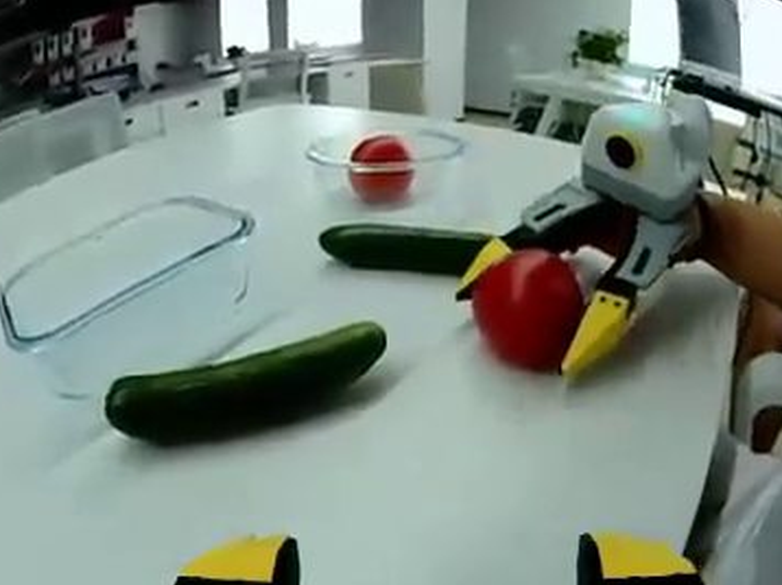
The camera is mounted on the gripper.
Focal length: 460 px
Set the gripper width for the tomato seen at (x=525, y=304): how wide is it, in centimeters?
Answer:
approximately 6.1 centimeters
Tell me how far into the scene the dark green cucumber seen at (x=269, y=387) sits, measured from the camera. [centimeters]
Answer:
approximately 21.7 centimeters
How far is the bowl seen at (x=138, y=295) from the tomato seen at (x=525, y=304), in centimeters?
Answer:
approximately 22.2 centimeters
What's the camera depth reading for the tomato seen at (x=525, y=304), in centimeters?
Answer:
approximately 24.7 centimeters
